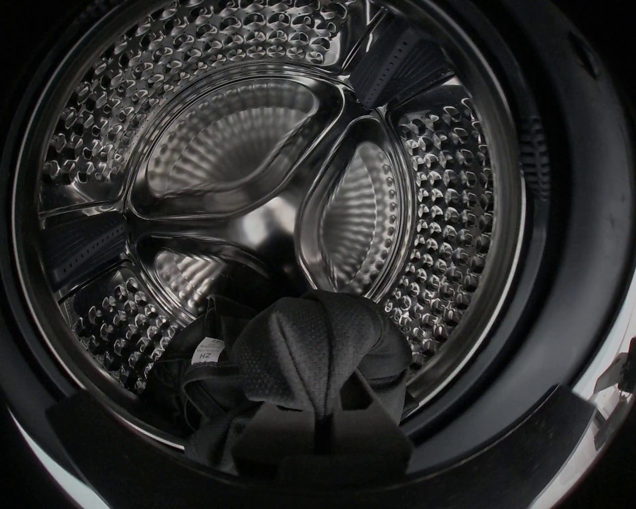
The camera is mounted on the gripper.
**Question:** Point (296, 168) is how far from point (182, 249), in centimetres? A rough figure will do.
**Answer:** 21

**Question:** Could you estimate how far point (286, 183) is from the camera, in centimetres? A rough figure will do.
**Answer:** 21

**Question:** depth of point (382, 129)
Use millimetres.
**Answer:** 240

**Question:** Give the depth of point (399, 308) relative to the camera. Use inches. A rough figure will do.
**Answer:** 11

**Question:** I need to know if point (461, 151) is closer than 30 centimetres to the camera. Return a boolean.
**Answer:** true

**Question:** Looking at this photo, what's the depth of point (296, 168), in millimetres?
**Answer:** 213

